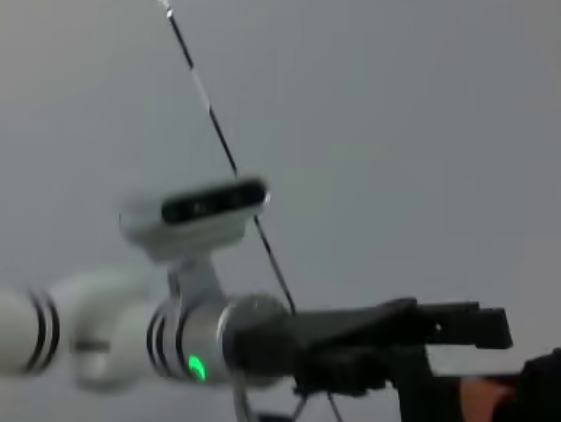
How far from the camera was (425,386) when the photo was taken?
0.346 meters

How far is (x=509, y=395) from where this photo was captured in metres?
0.319

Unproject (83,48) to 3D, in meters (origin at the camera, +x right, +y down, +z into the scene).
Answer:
(-0.181, -0.149, 0.801)

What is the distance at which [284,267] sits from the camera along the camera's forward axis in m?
0.839

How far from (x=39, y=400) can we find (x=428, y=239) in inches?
15.75

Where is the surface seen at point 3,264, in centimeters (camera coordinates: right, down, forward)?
(-25.6, 4.9, 80.8)

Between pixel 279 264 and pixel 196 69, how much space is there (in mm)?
200

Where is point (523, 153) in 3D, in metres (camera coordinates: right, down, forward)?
(0.234, -0.056, 0.859)

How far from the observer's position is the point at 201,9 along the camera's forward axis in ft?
2.661

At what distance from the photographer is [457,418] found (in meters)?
0.329

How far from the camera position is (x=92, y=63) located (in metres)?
0.803

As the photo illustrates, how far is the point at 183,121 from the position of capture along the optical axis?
0.816 meters

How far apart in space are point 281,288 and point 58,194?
0.744 ft

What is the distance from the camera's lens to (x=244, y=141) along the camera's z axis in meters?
0.824

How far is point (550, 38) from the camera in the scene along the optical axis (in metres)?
0.855

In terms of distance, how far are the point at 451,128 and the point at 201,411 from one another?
14.19 inches

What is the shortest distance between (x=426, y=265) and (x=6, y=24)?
45.3 cm

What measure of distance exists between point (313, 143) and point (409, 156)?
94 millimetres
